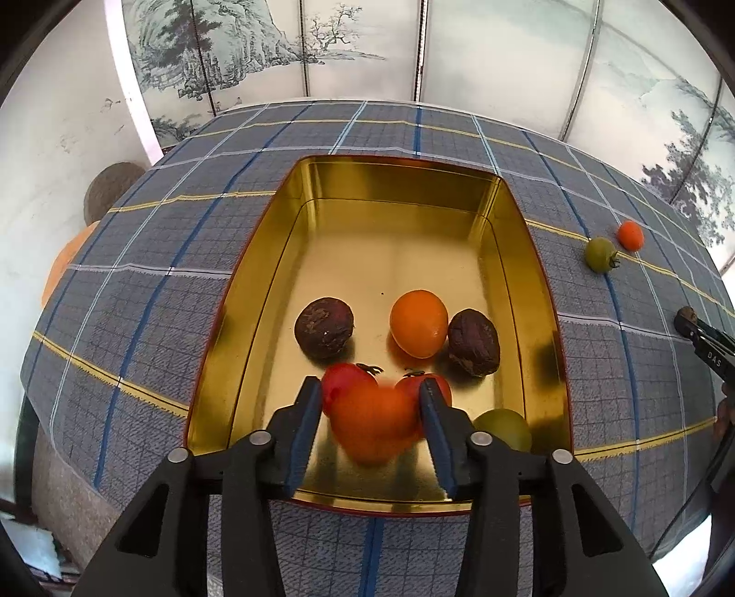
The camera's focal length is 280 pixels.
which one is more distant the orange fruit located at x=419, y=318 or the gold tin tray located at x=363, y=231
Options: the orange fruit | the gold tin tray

the gold tin tray

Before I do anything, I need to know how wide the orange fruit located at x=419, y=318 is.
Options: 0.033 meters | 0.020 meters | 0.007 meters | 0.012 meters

0.033 meters

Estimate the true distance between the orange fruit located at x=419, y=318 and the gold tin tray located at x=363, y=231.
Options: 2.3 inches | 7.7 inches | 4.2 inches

4.2 inches

